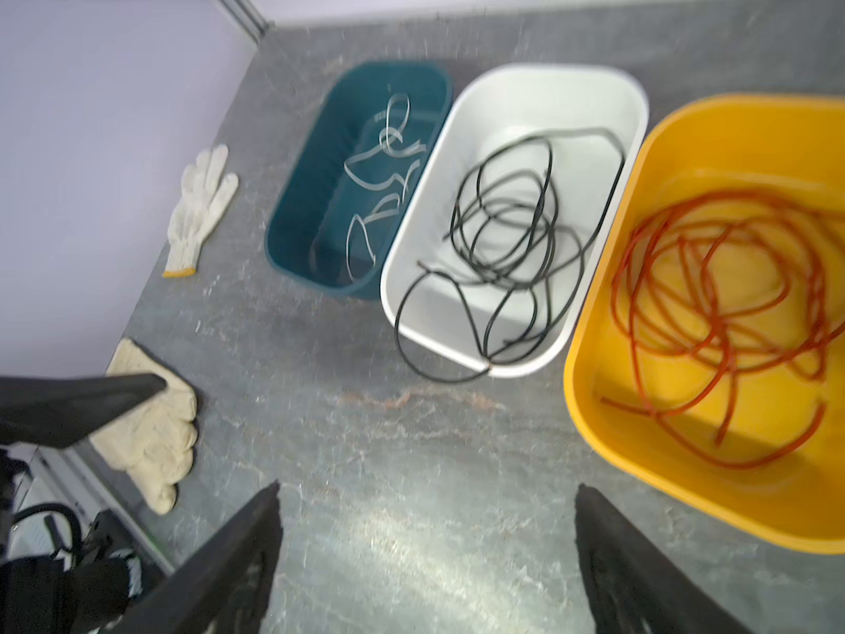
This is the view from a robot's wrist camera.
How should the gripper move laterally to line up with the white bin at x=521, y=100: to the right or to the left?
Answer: Right
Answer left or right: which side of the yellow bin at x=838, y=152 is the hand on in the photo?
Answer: Left
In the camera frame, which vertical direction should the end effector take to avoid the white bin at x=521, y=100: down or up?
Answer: Down
